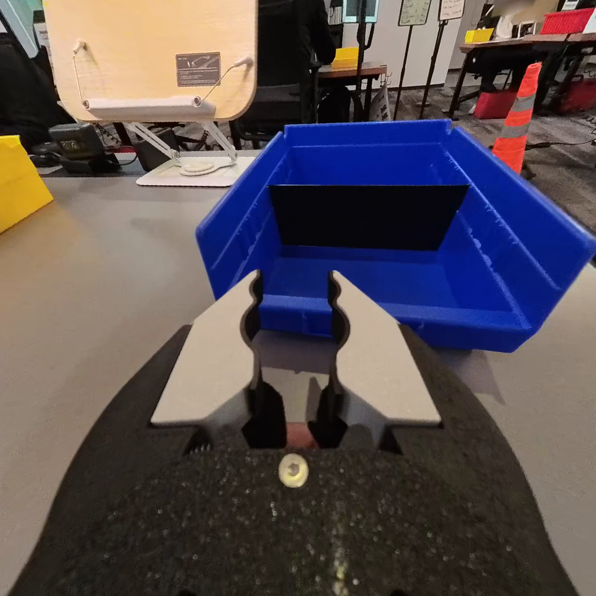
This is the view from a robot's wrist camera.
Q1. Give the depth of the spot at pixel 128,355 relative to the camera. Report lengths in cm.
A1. 21.5

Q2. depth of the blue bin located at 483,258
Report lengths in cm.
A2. 19.7

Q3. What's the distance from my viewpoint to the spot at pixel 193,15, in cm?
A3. 34.7

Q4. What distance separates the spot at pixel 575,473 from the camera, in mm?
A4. 140

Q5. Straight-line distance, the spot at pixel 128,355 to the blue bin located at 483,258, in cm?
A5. 30.3

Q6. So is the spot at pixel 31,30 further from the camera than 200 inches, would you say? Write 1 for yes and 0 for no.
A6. 0

